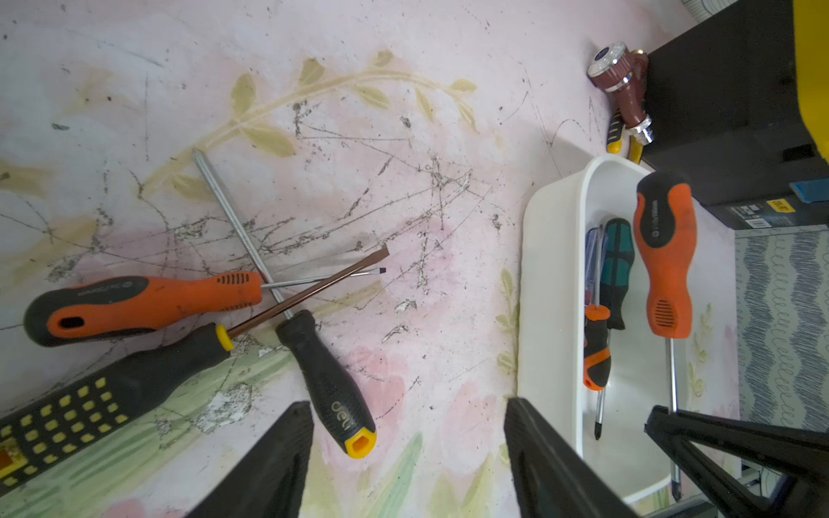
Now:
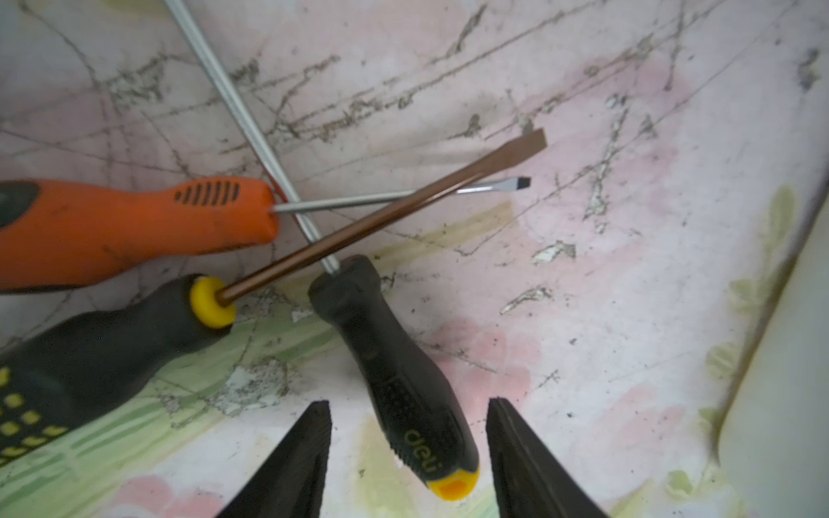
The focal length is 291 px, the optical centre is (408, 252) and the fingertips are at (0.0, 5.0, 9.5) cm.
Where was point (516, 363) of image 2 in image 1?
[395, 374]
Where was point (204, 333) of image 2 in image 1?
[223, 352]
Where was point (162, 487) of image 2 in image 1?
[137, 510]
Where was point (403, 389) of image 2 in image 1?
[331, 378]
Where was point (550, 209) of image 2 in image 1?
[400, 283]
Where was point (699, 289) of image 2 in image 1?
[482, 321]
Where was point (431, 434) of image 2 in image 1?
[348, 405]
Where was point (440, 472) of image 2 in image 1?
[352, 429]
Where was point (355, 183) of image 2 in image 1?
[301, 274]
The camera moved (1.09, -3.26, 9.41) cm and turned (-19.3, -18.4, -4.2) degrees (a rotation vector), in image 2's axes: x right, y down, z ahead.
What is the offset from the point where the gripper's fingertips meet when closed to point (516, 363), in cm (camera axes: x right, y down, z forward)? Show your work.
Same point in image 1: (395, 374)
Lens distortion: small
Corrected for the turn = (395, 374) rotated by (19.3, 18.4, 4.2) degrees = (483, 273)
Parallax in y = 273 - 363 = -90 px
Pixels from centre = 273 - 252 = 21 px
Depth = (focal length * move down - pixels from centre * move ahead) / parallax = (291 * (-3.26) - 21 * 9.41) / (-90) = (-948.66 - 197.61) / (-90) = -1146.27 / (-90) = 12.7 cm
Right of the camera ~ 4.8 cm
Down from the camera ~ 4.6 cm
From the fingertips = (right, down, depth) - fingertips = (4.8, 4.6, 12.7) - (0.0, 5.0, 9.5) = (4.8, -0.4, 3.2) cm
Between the fingers? no
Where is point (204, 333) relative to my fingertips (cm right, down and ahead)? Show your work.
Same point in image 1: (223, 352)
Lens distortion: small
Corrected for the turn = (223, 352) rotated by (19.3, 18.4, 4.2) degrees = (338, 235)
Parallax in x = 338 - 204 = 134 px
Pixels from centre = 338 - 408 = -70 px
Depth = (focal length * move right - pixels from centre * move ahead) / parallax = (291 * 1.09 - (-70) * 9.41) / 134 = (317.19 - (-658.7)) / 134 = 975.89 / 134 = 7.3 cm
Right of the camera = (x - centre x) * depth / focal length = (204 - 408) * 7.3 / 291 = -5.1 cm
Down from the camera = (y - centre y) * depth / focal length = (333 - 252) * 7.3 / 291 = 2.0 cm
From the fingertips = (right, down, depth) - fingertips = (-5.1, 2.0, 7.3) - (0.0, 5.0, 9.5) = (-5.1, -3.0, -2.2) cm
Between the fingers? no
